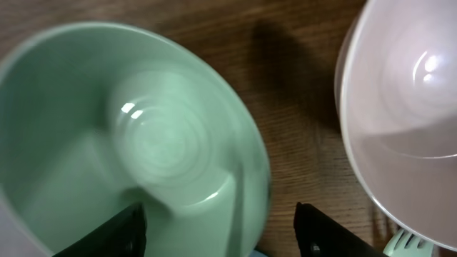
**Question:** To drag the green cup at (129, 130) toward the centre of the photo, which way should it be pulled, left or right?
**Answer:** right

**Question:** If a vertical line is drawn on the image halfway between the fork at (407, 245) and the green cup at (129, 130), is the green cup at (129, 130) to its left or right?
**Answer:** left

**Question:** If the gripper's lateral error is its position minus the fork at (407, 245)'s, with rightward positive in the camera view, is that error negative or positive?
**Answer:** negative

